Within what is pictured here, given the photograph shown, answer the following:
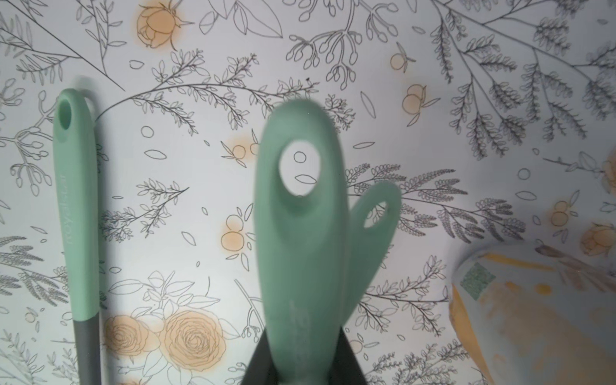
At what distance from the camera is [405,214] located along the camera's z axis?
143mm

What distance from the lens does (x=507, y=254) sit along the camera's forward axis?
12.7 centimetres

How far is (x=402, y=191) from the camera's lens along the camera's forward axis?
5.52 inches

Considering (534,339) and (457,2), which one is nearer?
(534,339)

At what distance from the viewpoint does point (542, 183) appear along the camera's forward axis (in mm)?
141

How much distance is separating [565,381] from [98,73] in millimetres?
216

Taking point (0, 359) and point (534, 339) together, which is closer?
point (534, 339)

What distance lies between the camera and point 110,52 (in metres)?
0.121

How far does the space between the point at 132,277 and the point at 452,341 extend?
7.51 inches

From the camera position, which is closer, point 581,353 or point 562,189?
point 581,353

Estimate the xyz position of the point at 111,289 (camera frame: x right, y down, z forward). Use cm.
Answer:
(-11.4, 5.2, 14.9)

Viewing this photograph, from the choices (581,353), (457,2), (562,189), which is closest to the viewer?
(581,353)

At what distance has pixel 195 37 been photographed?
0.397 feet

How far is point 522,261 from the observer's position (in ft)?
0.392

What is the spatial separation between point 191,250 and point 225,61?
0.313 ft

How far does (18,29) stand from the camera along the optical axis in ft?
0.386

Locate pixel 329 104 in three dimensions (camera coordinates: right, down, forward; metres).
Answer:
(0.010, -0.041, 0.130)

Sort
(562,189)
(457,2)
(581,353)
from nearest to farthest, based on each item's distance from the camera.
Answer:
(581,353) < (457,2) < (562,189)

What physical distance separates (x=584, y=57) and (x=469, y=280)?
0.114 m

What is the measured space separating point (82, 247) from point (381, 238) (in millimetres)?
160

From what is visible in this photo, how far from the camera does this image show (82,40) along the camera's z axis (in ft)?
0.393

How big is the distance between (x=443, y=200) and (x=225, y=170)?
11.7 cm

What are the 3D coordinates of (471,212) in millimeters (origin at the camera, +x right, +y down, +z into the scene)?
(87, 9, 144)
